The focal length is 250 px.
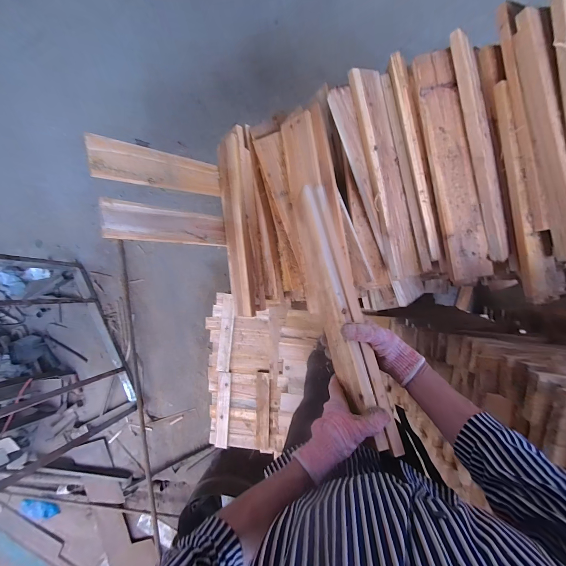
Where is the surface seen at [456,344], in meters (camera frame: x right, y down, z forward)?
(0.473, 0.167, 0.680)

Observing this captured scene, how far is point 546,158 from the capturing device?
49.9 cm

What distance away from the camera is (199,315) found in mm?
2011

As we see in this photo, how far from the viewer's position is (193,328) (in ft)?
6.631

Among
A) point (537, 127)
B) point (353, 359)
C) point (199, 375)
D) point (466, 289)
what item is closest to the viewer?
point (353, 359)

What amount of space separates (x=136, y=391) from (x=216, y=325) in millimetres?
1157

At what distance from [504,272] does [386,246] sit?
0.313 metres

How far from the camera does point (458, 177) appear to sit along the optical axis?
1.783 feet

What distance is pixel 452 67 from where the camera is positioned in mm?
540

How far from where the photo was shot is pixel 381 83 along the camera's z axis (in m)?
0.593

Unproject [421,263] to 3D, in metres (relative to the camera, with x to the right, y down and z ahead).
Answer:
(0.333, -0.046, 0.599)

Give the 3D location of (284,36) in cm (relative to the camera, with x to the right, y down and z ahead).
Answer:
(1.5, -187.7, 190.4)

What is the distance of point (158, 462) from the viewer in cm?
209.2

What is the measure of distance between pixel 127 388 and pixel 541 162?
2.702 meters

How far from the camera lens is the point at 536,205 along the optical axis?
0.524 m

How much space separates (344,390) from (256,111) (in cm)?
229.4

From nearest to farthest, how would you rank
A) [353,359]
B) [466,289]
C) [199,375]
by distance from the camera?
[353,359], [466,289], [199,375]

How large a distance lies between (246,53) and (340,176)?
6.643 feet

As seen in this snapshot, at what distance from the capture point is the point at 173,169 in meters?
0.615

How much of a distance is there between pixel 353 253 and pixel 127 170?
540 millimetres

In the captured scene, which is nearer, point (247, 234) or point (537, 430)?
point (537, 430)

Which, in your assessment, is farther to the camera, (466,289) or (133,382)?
(133,382)

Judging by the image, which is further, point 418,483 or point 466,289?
point 466,289
